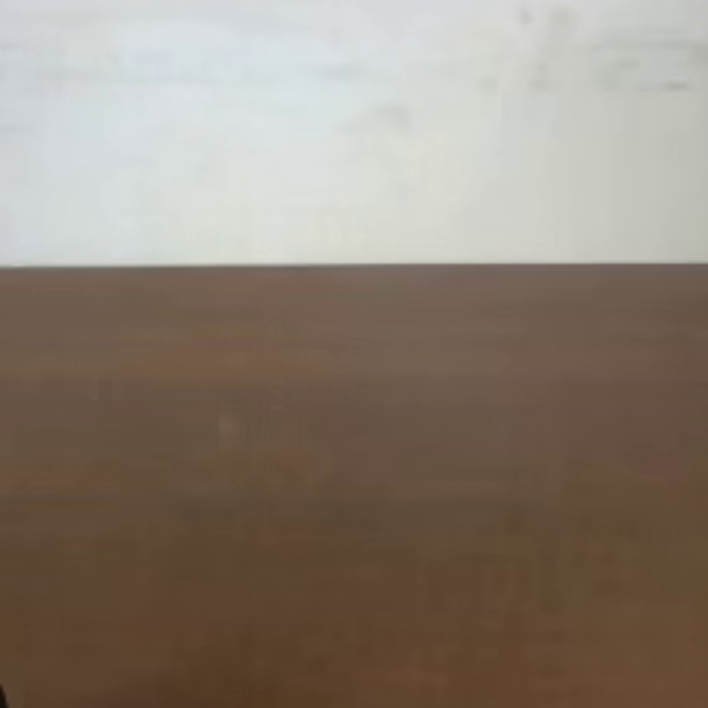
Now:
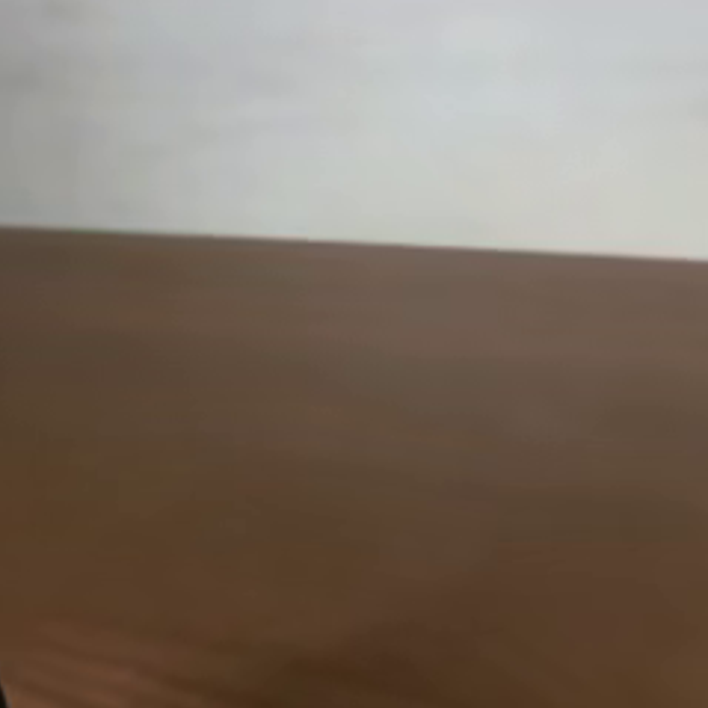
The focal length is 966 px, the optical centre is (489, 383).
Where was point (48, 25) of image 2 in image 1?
out of view
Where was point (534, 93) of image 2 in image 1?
[211, 98]
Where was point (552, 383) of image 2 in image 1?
[245, 396]
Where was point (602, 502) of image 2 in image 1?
[297, 511]
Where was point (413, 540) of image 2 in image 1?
[90, 576]
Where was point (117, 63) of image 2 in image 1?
out of view
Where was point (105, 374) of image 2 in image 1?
out of view
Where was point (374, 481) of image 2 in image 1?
[47, 518]
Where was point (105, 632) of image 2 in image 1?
out of view
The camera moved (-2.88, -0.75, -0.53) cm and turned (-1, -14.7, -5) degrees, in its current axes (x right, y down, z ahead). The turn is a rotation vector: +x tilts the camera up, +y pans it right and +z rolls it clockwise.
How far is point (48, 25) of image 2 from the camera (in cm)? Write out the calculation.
Same point in image 1: out of view, so can't triangulate
Depth by eye ≈ 68.9 cm
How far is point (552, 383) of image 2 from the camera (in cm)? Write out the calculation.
Same point in image 1: (245, 396)
Lens distortion: small
Without the rotation = (245, 396) rotated by (1, 14.7, 5) degrees = (498, 369)
Shift in x = 498 − 552 = -54 px
Pixels from centre = 498 − 489 = 9 px
Depth = (focal length × move right − pixels from centre × move ahead) / shift = (966 × (-2.88) − 9 × (-0.53)) / (-54) = (-2782.08 − (-4.77)) / (-54) = -2777.31 / (-54) = 51.4 cm
